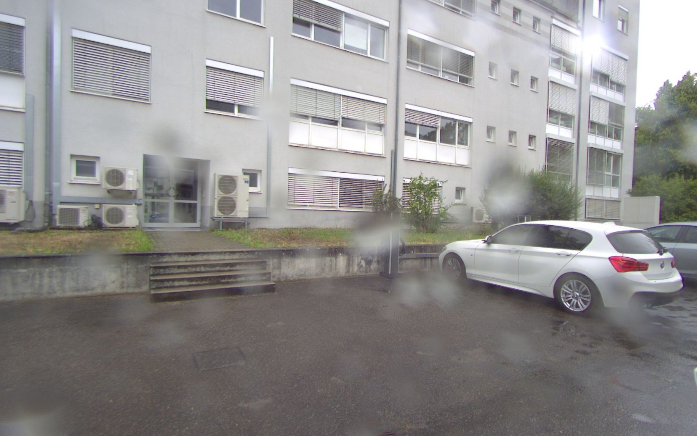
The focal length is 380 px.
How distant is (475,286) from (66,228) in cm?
1007

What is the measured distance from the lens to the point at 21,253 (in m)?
5.60

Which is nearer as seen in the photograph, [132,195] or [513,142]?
[132,195]

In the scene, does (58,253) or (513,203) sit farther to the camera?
(513,203)

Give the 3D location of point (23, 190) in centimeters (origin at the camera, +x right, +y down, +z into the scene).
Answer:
(-840, -69, 969)

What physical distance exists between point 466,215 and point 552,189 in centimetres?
504

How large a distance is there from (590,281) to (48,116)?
1282 cm

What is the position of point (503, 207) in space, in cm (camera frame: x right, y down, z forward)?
(562, -38, 1364)

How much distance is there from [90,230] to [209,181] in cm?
354

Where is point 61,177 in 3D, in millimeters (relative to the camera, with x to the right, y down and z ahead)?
(-7747, -1057, 10151)

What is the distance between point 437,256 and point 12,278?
7722mm

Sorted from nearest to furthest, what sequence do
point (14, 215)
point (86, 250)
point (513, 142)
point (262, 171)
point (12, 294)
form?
point (12, 294) < point (86, 250) < point (14, 215) < point (262, 171) < point (513, 142)

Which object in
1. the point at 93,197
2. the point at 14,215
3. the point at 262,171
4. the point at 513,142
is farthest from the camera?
the point at 513,142

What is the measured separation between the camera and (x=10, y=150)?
973 centimetres

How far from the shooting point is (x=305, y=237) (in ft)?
32.4

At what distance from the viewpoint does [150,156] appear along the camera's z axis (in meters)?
13.9

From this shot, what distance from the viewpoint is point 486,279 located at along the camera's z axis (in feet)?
24.4

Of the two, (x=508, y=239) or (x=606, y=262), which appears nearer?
(x=606, y=262)

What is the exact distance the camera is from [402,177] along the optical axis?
639 inches

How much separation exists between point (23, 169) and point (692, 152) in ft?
133

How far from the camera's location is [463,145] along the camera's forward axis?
60.0 feet

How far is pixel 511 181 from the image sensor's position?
1370 centimetres

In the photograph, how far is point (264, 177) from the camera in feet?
42.8
